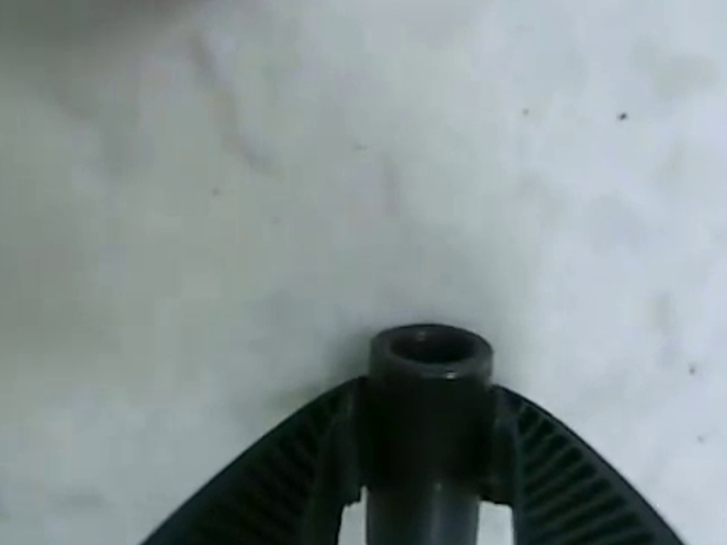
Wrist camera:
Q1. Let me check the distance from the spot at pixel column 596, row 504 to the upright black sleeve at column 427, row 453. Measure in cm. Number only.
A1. 2.9

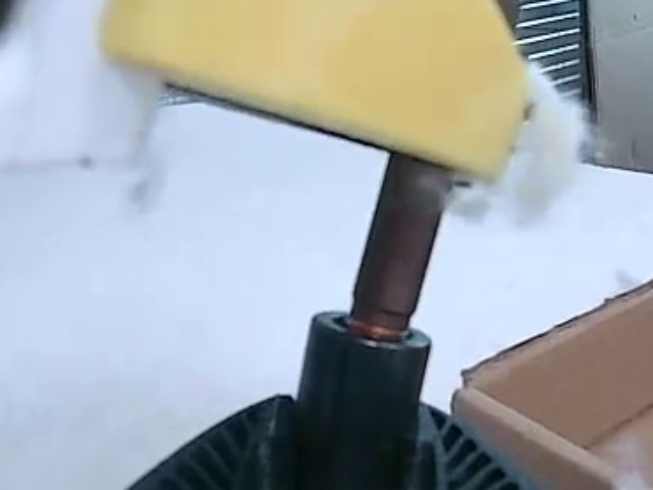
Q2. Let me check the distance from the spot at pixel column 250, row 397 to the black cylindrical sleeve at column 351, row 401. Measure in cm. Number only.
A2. 16.1

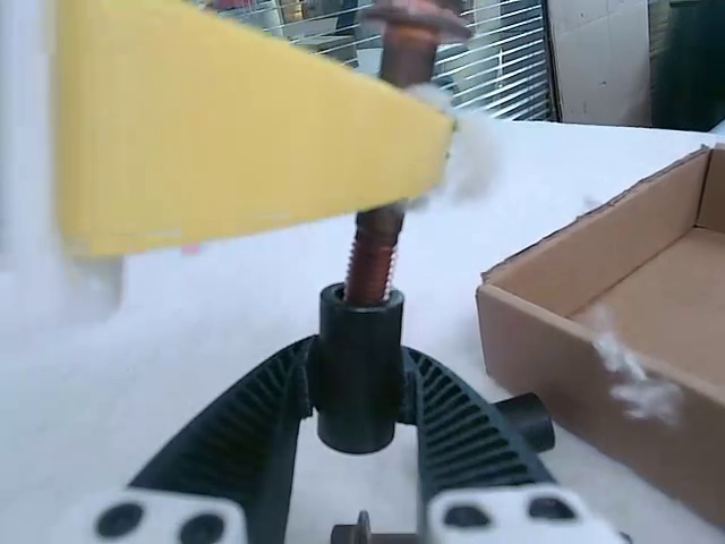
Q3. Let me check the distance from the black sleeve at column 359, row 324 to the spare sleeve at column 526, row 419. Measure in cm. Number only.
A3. 7.6

